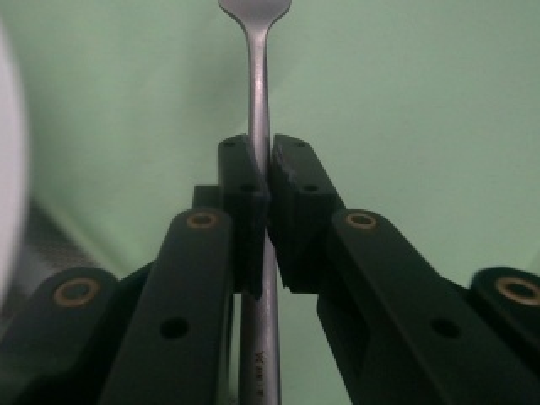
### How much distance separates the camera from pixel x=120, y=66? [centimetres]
about 13.5 centimetres

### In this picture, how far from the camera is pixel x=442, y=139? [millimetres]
about 177 millimetres

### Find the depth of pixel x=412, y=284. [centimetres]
about 6.4 centimetres

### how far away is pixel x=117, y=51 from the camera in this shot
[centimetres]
about 13.5 centimetres

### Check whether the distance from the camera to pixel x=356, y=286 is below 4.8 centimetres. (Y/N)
N

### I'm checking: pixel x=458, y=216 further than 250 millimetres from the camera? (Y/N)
N

